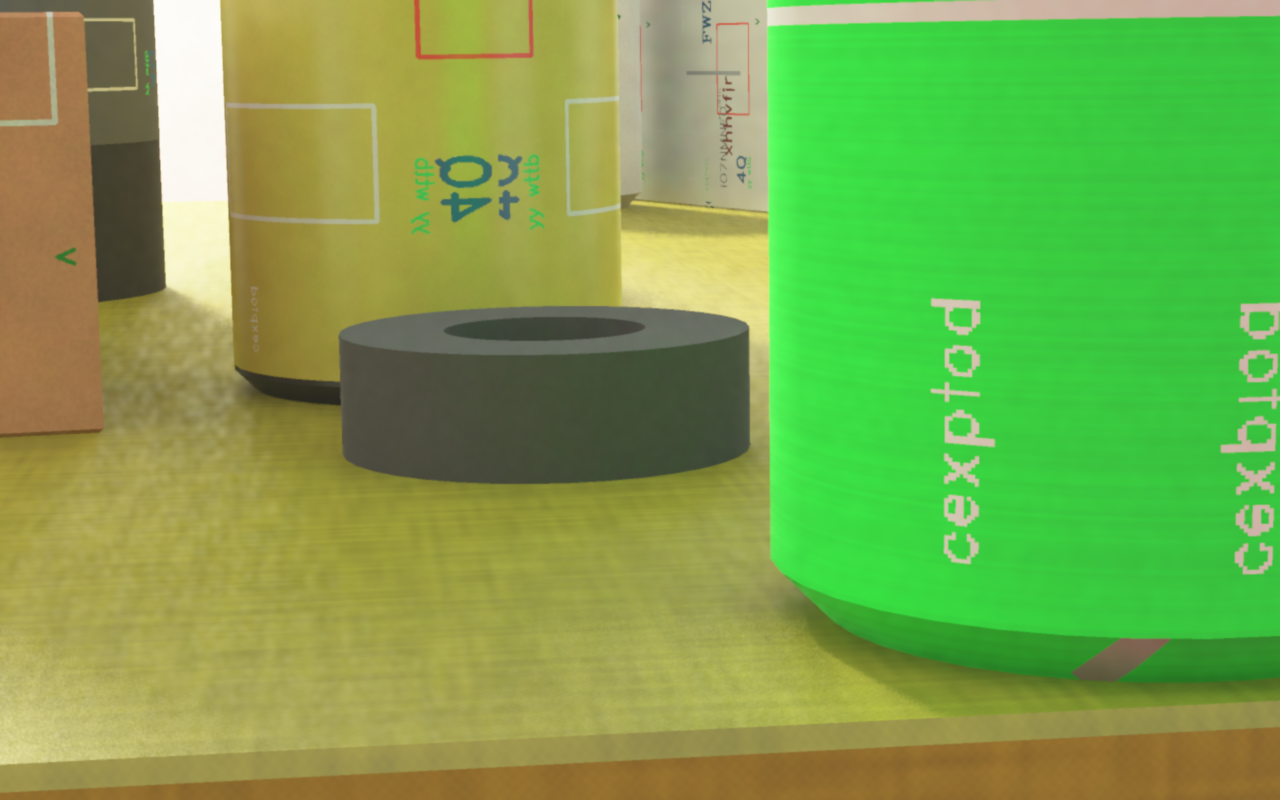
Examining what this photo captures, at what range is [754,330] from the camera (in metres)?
0.53

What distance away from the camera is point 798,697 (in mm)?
231

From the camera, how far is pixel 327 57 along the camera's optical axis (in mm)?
410

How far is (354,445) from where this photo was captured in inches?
14.27

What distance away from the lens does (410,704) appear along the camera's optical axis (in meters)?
0.23

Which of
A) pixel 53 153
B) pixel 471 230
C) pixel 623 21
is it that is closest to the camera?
pixel 53 153

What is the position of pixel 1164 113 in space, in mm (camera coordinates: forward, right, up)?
(220, 49, 27)

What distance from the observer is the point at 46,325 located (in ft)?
1.29

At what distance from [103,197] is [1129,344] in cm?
42.4

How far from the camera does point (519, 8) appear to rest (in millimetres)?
412

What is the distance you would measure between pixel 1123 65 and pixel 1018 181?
0.048 ft

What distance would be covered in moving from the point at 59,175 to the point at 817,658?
0.19 metres

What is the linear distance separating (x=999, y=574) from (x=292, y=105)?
218 millimetres

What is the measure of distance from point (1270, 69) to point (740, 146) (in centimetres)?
68.0

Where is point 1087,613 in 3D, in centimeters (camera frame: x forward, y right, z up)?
(22.8, 4.3, -2.1)

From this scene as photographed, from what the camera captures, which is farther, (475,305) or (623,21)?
(623,21)

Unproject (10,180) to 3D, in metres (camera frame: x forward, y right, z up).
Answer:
(0.387, -0.103, 0.036)

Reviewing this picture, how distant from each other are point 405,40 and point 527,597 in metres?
0.16

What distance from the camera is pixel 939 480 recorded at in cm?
23.3

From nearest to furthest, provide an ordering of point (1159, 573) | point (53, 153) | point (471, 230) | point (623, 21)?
point (1159, 573), point (53, 153), point (471, 230), point (623, 21)

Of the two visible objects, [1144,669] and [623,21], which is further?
[623,21]

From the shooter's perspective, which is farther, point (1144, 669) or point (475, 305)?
point (475, 305)

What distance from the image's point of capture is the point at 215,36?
9.781 feet
